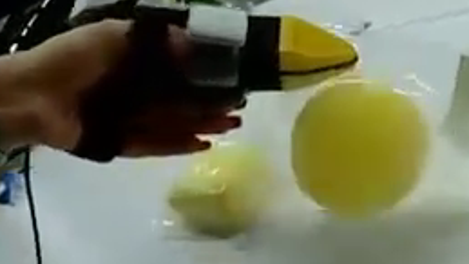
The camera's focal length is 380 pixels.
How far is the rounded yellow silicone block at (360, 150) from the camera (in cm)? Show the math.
Physical span ≈ 8.0 cm
Edge pixels: (360, 80), (360, 216)
Apparent span = 216 − 80 = 136 px
Depth = focal length × physical span / apparent span = 380 × 8.0 / 136 = 22.4 cm
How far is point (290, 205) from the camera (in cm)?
31.8
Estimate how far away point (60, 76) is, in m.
0.189
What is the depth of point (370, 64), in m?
0.464
